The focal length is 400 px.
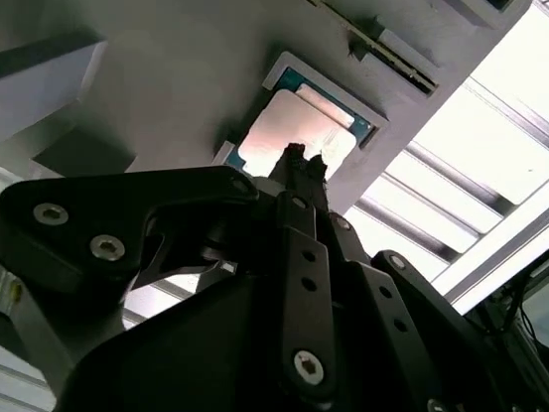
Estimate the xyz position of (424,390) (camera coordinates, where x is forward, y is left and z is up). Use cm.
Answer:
(6.9, -2.6, -3.2)

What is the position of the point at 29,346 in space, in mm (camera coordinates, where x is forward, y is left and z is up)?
(72, 46, -26)

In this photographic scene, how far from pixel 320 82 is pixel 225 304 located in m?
0.117

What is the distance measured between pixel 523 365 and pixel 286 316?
3.743ft

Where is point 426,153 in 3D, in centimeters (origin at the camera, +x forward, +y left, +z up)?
(20.0, -7.7, 2.7)

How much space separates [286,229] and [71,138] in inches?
5.52

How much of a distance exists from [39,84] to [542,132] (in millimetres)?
222

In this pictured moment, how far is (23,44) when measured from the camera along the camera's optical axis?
173 millimetres

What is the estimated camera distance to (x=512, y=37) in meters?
0.170

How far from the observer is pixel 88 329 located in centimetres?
6.9

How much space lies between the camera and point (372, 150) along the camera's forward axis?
0.192 meters

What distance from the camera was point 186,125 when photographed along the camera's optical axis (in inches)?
7.49

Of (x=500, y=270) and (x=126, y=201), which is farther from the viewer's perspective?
(x=500, y=270)

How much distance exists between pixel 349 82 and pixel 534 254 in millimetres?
152

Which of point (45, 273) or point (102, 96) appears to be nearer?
point (45, 273)

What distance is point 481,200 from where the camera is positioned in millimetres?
214

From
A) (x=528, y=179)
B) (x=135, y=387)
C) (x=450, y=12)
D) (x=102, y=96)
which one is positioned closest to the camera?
(x=135, y=387)

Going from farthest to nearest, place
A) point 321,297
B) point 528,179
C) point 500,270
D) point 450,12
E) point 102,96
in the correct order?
point 500,270
point 528,179
point 102,96
point 450,12
point 321,297

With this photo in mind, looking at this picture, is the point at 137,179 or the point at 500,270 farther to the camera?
the point at 500,270

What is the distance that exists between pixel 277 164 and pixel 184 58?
6.5 cm

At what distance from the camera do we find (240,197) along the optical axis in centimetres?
10.8

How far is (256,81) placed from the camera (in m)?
0.178

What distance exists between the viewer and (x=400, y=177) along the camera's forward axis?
0.208m
